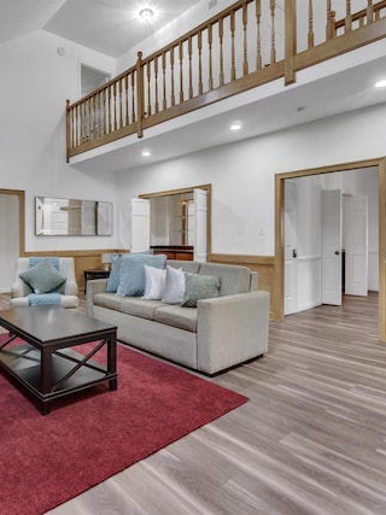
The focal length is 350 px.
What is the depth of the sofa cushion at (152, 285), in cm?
368.6
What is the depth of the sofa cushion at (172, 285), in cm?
348.6
